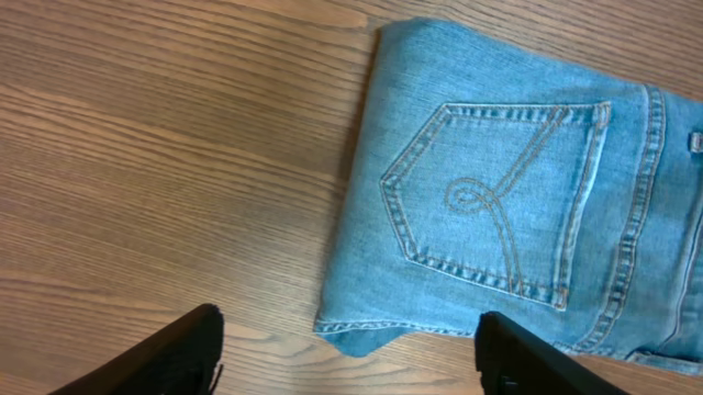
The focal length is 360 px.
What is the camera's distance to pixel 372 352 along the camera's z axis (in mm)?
337

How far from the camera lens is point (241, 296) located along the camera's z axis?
32.2cm

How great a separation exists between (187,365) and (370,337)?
0.236 m

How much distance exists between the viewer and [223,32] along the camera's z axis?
263mm

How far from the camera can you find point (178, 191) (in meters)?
0.296

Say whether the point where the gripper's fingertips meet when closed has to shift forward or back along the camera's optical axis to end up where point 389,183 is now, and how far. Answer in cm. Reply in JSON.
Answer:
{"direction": "forward", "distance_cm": 14.1}

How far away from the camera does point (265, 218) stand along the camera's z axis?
11.87 inches

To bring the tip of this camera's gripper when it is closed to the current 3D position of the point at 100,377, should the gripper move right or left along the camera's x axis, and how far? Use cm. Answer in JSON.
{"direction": "left", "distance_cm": 4.0}

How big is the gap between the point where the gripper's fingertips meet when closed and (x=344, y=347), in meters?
0.224

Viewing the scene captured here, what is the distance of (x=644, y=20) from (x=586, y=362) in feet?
0.970

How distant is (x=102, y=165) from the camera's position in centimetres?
29.1

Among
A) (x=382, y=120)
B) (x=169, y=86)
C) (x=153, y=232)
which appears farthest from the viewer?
(x=153, y=232)

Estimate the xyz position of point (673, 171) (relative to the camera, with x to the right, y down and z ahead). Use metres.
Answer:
(0.219, -0.018, 0.240)

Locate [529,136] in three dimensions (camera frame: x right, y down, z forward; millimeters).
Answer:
(119, -41, 239)

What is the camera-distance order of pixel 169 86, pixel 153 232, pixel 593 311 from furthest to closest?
pixel 153 232, pixel 169 86, pixel 593 311

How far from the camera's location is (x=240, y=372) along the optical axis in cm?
34.6

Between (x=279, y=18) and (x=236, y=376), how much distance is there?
32.5cm

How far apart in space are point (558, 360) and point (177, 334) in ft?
0.247

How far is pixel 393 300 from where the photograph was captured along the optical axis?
0.263m

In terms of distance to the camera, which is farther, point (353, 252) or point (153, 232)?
point (153, 232)

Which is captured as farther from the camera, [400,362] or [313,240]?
[400,362]

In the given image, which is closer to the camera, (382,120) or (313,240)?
(382,120)

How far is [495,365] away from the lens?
0.085 meters

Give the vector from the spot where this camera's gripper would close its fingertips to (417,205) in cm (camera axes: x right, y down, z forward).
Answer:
(4.5, -2.8, 14.4)

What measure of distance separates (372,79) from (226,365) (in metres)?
0.297

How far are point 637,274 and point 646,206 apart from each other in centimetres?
4.8

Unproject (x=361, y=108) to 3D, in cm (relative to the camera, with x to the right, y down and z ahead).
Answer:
(0.7, -6.9, 27.5)
